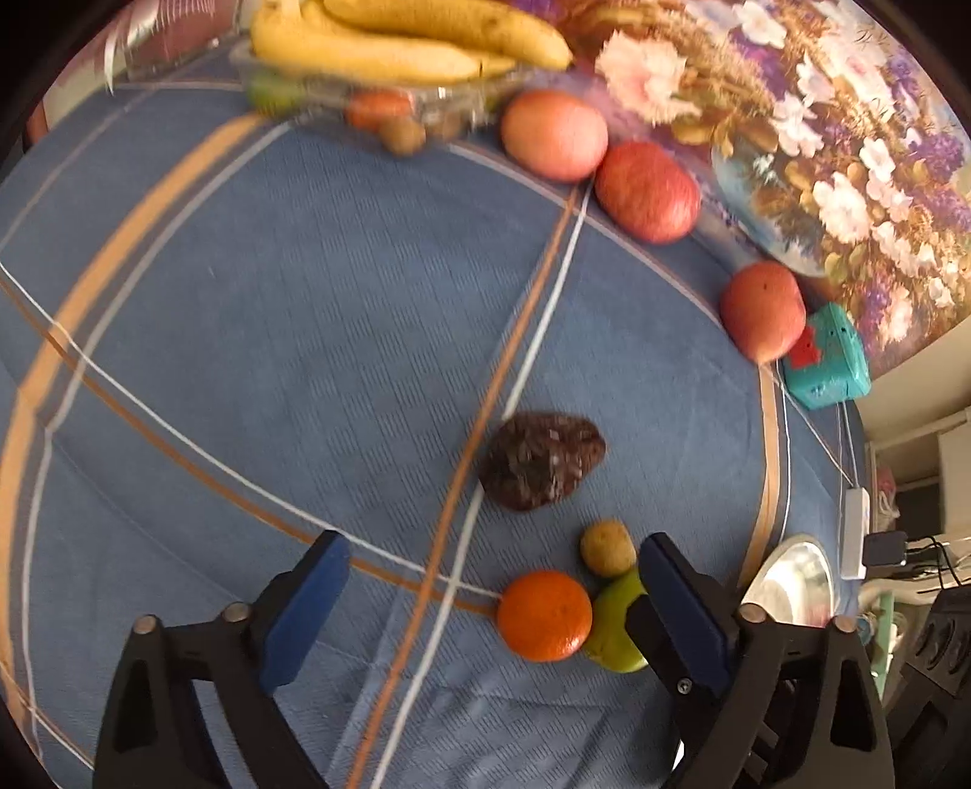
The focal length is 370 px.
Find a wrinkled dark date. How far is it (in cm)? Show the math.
Pixel: (537, 459)
Opposite edges: (503, 424), (573, 490)
Apparent size = √((573 - 503)² + (490 - 424)²) = 96 px
True size ≈ 3.6 cm
Depth = focal length · true size / apparent size = 370 · 3.6 / 96 = 13.9 cm
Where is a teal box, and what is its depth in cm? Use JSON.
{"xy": [811, 390], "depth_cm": 25.6}
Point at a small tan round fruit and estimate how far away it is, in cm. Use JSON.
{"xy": [608, 551], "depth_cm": 14.3}
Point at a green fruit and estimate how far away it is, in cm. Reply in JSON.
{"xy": [608, 645], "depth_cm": 12.6}
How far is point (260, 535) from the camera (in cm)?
11.2
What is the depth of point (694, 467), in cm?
18.9
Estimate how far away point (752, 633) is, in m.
0.061
